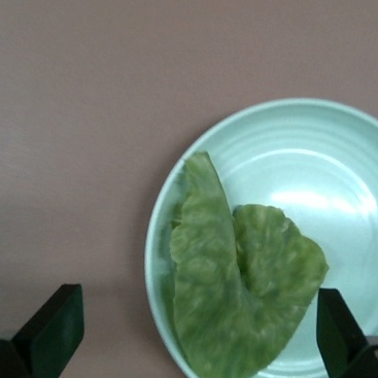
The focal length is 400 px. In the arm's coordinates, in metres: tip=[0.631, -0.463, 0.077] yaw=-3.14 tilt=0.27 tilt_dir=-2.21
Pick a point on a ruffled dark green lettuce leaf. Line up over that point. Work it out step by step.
Ruffled dark green lettuce leaf: at (237, 284)
Spot straight below the gripper: (190, 281)
Gap right in the picture ≈ 0.026 m
Gap up in the picture ≈ -0.002 m
Picture right, in the arm's axes = (cos(yaw), sin(yaw)) = (cos(-3.14), sin(-3.14)) = (-1.000, -0.002)
Picture up, in the arm's axes = (-sin(yaw), cos(yaw)) = (0.002, -1.000)
Move = gap right * picture right + gap up * picture up = 0.026 * (-1.000, -0.002) + (-0.002) * (0.002, -1.000) = (-0.026, 0.002) m
Target = tip + move = (0.631, -0.463) + (-0.026, 0.002) = (0.605, -0.461) m
Length of the move = sqrt((-0.026)^2 + 0.002^2) = 0.026 m
Lined up already (within 0.02 m)? 0.026 >= 0.02, so no
